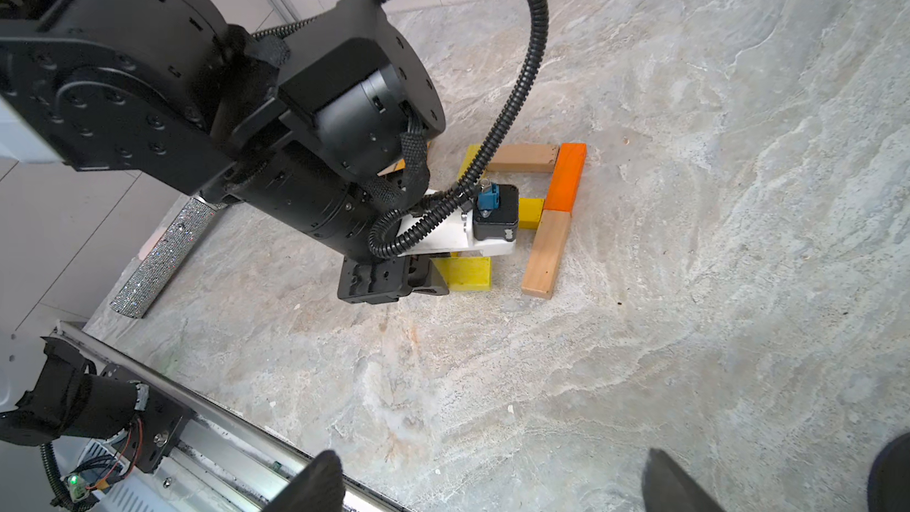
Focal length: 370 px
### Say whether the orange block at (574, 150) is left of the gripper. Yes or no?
No

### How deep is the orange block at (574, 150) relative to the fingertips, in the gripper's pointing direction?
369 millimeters

